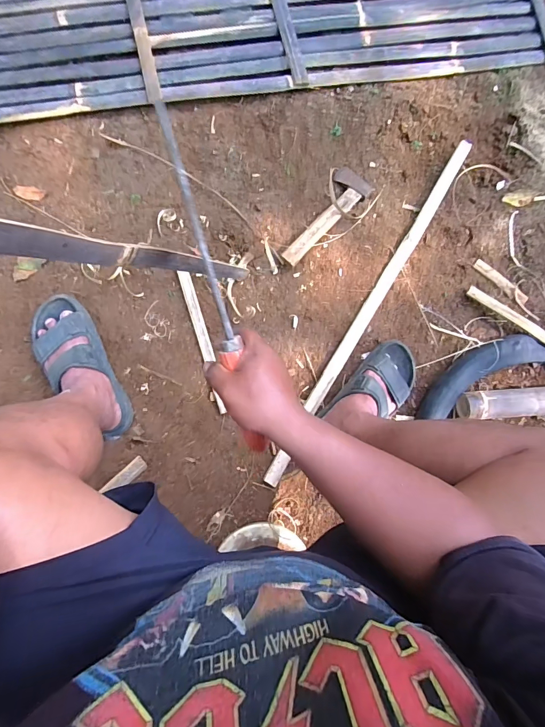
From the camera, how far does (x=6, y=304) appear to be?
762 mm

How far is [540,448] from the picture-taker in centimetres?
39.4

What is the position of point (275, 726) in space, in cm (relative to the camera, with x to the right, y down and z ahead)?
(0.1, 18.0, 18.2)

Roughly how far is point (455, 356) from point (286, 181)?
0.544m

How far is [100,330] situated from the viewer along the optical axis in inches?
30.20

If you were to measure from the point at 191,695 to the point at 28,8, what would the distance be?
127.8 centimetres

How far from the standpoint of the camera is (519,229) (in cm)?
88.2

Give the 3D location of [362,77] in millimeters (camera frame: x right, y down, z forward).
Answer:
(212, -673, 884)

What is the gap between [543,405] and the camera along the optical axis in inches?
30.60

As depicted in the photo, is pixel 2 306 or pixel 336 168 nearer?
pixel 2 306

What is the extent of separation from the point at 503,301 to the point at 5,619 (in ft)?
3.204

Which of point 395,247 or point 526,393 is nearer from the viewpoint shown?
point 526,393

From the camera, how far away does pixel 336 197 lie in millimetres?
844

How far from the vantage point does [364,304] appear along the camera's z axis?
82.4 centimetres

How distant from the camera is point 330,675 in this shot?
0.195m

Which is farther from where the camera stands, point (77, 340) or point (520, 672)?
point (77, 340)

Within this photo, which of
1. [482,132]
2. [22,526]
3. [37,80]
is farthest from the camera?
[482,132]

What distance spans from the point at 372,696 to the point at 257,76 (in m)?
1.056

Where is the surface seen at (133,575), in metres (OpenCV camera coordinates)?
(-0.123, 0.187, 0.326)

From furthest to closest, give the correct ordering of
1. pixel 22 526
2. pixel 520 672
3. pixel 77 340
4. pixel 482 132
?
pixel 482 132, pixel 77 340, pixel 22 526, pixel 520 672

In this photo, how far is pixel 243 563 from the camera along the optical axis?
334 mm

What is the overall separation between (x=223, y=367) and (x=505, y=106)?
1030 millimetres

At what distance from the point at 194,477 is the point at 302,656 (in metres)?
0.561
